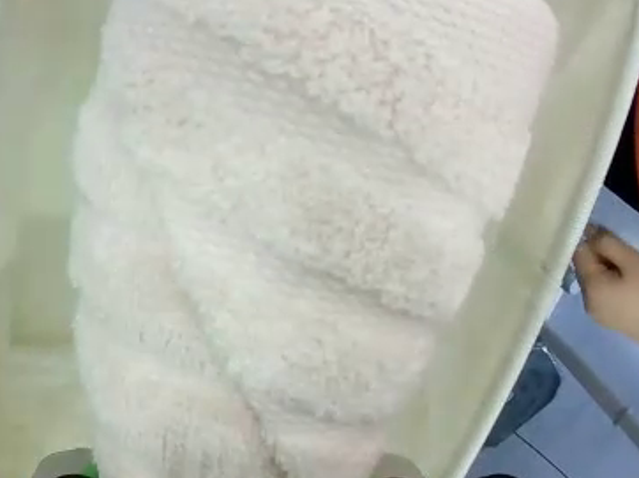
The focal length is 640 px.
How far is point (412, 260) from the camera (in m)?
0.085
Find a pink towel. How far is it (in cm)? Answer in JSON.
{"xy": [302, 263], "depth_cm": 8.5}
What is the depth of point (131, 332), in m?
0.093
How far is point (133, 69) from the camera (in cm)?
8.4
